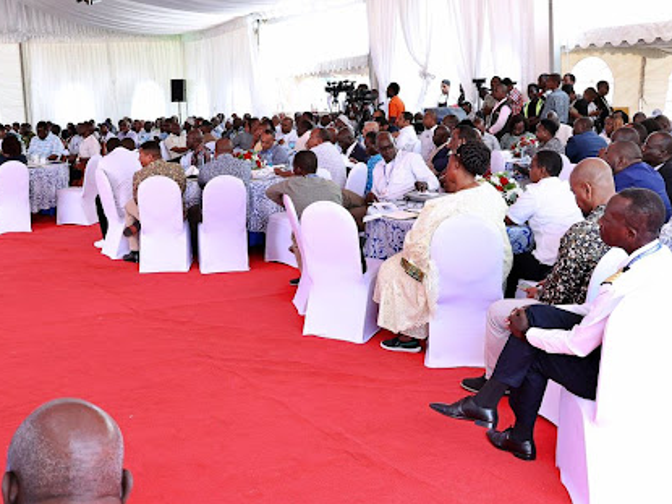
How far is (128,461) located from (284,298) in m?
3.04

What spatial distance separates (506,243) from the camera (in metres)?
4.88

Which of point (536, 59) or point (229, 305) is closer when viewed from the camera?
point (229, 305)

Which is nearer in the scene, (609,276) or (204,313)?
(609,276)

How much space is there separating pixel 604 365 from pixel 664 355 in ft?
0.66

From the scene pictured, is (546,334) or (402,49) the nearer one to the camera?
(546,334)

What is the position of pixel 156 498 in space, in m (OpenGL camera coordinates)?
(-0.73, -0.99, -3.48)

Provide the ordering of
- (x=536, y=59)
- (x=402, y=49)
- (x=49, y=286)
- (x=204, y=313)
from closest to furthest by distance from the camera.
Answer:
(x=204, y=313) < (x=49, y=286) < (x=536, y=59) < (x=402, y=49)

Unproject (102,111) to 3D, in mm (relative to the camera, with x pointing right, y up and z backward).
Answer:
(-6882, 4157, -24974)

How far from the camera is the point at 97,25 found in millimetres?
23003

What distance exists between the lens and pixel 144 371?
198 inches

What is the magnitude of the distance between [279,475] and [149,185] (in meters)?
4.43

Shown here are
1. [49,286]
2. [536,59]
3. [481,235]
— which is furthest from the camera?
[536,59]

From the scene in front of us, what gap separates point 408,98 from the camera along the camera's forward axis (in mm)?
16566

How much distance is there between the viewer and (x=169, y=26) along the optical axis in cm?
2313

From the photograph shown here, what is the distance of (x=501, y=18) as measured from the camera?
543 inches

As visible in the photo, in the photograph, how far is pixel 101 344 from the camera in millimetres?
5631

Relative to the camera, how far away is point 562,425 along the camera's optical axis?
11.6 ft

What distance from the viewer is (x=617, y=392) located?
10.3 ft

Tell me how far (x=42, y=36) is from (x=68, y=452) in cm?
2415

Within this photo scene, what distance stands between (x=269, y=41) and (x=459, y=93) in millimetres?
8149

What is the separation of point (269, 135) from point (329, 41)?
1027cm

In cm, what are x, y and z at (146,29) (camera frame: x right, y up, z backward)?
(-527, 617, -2351)
